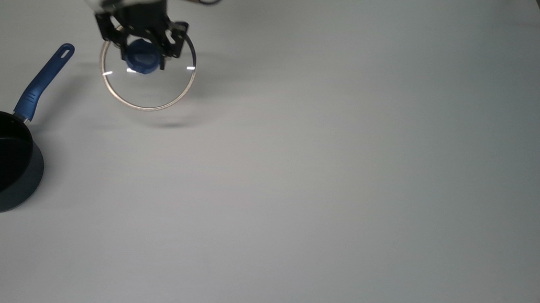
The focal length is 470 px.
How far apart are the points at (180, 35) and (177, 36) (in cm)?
0.7
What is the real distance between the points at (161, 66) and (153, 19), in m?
0.127
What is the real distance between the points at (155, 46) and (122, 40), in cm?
5.6
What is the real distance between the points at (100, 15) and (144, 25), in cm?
8.2
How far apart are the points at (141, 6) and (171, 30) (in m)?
0.084
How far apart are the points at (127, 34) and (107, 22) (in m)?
0.036
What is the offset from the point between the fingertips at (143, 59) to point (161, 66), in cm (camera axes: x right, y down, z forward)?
3.2, 1.3, -1.2
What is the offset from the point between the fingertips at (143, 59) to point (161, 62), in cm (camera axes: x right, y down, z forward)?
3.4, 0.8, -2.1
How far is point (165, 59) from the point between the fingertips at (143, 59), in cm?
4.8
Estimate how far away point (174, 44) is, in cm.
72.7
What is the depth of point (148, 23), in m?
0.668
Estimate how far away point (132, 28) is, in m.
0.703
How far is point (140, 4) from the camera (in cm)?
63.4
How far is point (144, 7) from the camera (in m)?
0.639
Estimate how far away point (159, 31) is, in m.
0.708
